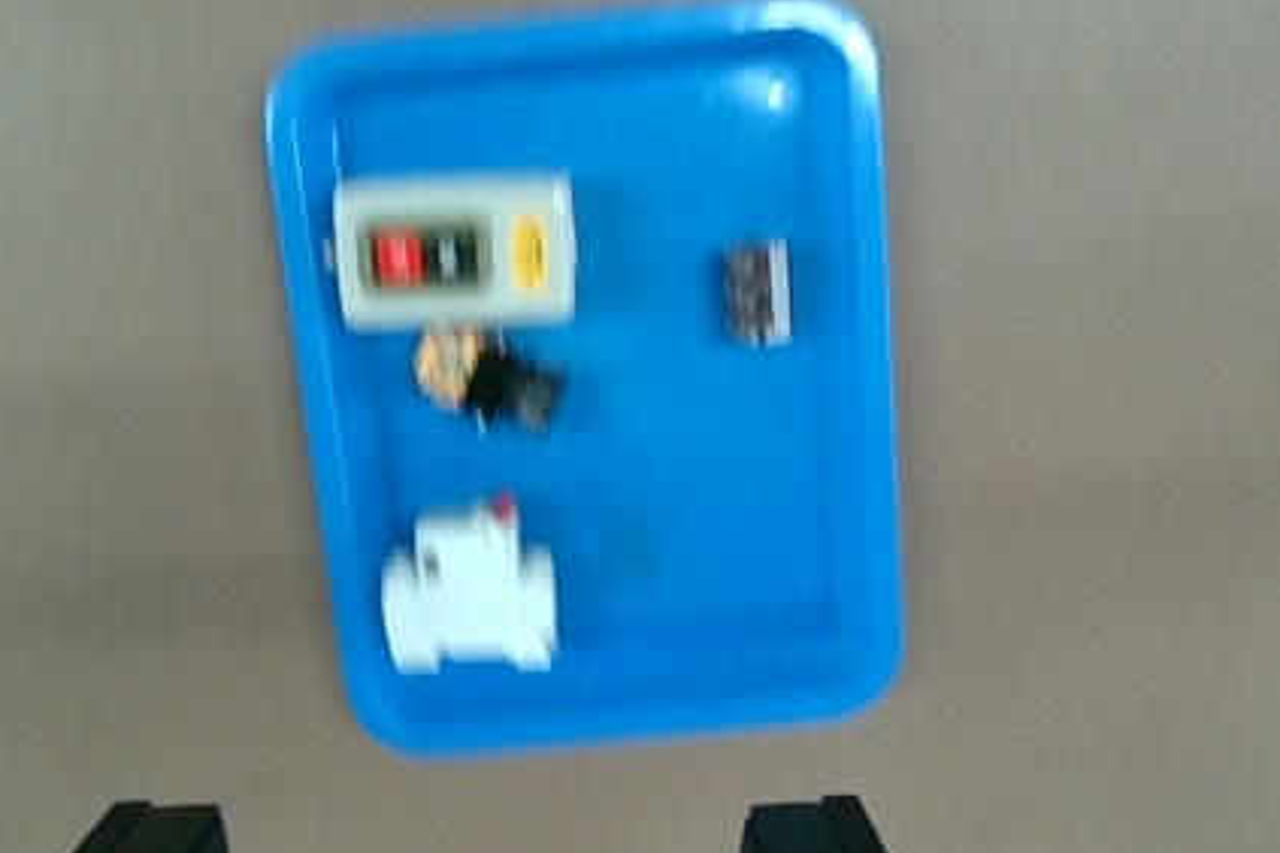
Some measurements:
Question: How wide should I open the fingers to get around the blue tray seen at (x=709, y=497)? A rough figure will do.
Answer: 26 cm

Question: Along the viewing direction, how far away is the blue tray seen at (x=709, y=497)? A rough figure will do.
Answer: 56 cm

